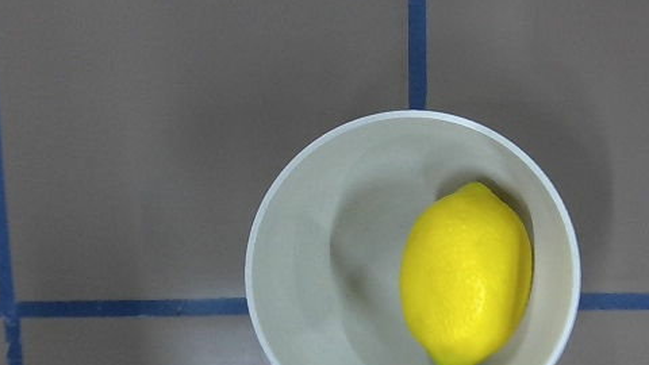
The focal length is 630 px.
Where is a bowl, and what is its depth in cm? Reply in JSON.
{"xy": [337, 215], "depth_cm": 34.2}
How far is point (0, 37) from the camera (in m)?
0.360
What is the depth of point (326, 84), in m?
0.352
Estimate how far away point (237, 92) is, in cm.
35.5
